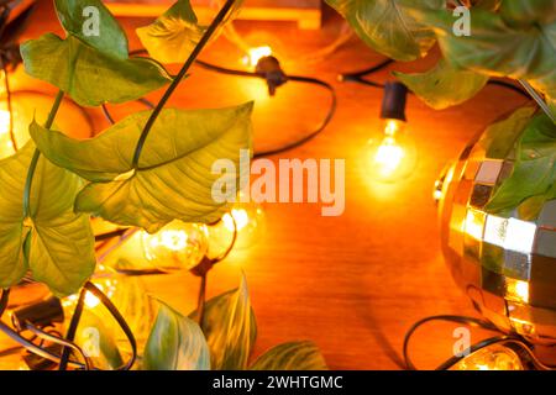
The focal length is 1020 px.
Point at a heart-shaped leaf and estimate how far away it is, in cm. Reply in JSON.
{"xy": [158, 164], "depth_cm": 62.4}
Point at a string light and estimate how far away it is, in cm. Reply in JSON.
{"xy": [392, 140], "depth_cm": 87.3}
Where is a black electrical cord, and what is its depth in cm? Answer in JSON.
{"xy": [266, 77], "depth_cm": 88.8}
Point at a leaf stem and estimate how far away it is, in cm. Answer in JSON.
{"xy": [38, 154], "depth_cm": 63.3}
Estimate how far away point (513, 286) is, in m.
0.721
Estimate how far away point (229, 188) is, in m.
0.619
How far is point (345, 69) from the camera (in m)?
0.911
